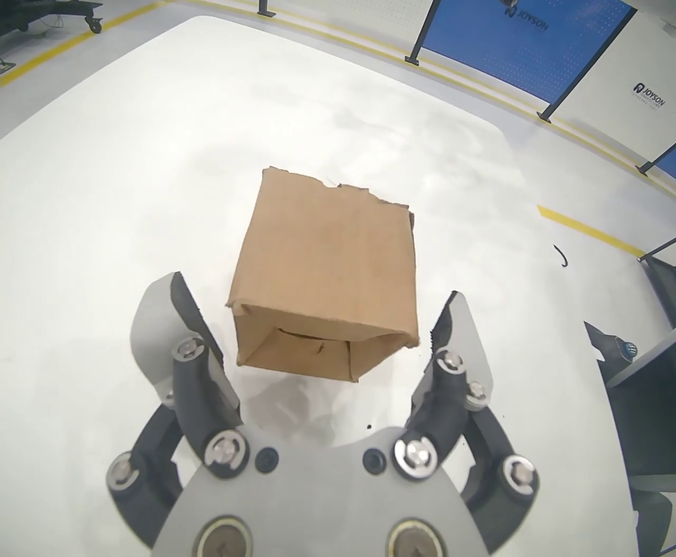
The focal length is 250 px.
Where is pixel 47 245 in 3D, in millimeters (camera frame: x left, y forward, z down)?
(178, 151, -25)

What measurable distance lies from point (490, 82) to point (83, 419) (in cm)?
342.2

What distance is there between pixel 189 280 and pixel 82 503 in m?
0.123

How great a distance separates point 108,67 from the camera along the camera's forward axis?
10.53 inches

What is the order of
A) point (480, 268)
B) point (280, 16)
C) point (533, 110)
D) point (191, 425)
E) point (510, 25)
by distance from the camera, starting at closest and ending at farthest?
point (191, 425) < point (480, 268) < point (510, 25) < point (280, 16) < point (533, 110)

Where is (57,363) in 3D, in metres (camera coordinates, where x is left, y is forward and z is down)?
(0.139, 0.122, 0.042)

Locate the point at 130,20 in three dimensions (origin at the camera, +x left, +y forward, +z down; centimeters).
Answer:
(142.7, 164.3, -195.2)

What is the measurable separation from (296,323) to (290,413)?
7.7cm

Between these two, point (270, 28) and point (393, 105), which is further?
point (270, 28)

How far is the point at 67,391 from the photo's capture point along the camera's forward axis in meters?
0.117

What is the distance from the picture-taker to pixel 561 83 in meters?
2.118

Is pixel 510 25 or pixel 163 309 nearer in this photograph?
pixel 163 309

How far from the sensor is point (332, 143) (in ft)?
0.963

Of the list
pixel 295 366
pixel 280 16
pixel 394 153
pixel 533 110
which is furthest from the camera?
pixel 533 110

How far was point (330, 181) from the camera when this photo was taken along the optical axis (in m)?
0.259

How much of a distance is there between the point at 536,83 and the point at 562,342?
129.57 inches

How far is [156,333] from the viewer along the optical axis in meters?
0.080

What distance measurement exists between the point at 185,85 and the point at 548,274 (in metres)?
0.479

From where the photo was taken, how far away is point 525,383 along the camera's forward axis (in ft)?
0.645

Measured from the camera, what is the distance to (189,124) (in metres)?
0.250

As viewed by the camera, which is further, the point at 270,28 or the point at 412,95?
the point at 270,28

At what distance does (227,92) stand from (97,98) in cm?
13.6

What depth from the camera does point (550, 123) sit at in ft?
7.805
